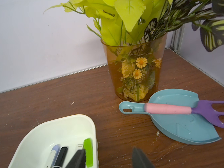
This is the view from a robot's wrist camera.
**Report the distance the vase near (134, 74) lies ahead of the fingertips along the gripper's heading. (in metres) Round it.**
Approx. 0.21 m.

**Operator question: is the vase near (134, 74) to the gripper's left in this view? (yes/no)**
no

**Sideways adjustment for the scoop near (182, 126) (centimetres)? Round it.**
Just about 18 cm to the right.

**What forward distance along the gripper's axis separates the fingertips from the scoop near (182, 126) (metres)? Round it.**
Something like 0.14 m.

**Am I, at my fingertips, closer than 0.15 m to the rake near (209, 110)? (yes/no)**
no

